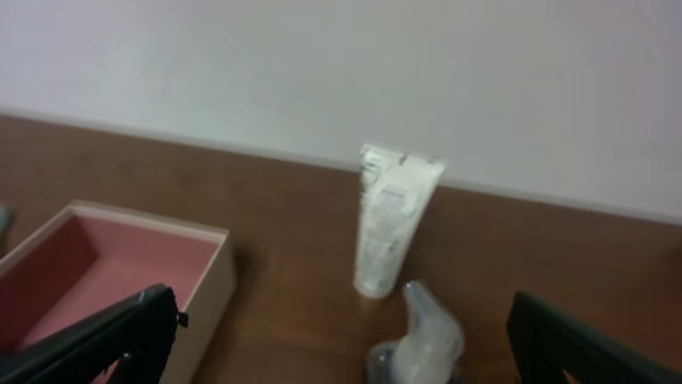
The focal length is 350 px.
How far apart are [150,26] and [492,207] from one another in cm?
62.9

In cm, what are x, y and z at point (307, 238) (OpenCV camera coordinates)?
(-4.4, 6.9, 50.0)

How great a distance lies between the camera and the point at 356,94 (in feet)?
1.804

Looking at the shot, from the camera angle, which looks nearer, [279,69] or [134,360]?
[134,360]

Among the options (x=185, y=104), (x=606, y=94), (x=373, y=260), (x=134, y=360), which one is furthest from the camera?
(x=185, y=104)

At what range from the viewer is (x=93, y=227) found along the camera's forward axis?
1.325 feet

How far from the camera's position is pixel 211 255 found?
39.3 cm

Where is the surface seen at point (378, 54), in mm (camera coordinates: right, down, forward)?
(60, -199, 506)

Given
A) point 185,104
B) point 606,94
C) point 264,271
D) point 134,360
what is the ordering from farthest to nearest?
point 185,104
point 606,94
point 264,271
point 134,360

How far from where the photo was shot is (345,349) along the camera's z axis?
0.378 m

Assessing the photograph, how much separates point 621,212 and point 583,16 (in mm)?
358

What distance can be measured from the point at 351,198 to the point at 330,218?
5.9cm

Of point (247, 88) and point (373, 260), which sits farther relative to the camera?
point (247, 88)

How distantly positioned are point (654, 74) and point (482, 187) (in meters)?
0.274

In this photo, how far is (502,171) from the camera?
0.589 meters

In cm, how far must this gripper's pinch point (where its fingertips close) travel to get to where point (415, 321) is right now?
15.9

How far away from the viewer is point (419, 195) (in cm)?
31.9

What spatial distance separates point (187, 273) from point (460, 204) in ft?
1.419

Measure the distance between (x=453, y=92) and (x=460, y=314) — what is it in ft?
1.038

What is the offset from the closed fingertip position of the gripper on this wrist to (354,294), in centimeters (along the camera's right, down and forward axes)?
(2.1, 9.6, 33.8)

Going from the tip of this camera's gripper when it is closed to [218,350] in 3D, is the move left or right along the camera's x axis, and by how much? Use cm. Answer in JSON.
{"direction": "left", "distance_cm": 12.7}

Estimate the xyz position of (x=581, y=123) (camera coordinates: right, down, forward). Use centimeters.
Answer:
(36.7, -10.1, 51.6)

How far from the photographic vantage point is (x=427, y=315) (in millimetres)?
232

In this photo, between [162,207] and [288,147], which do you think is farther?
[288,147]

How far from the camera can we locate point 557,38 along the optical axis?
45.2 centimetres

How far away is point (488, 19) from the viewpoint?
1.483 ft

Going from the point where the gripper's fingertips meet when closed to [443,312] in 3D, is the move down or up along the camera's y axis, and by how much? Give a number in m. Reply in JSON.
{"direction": "down", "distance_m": 0.049}
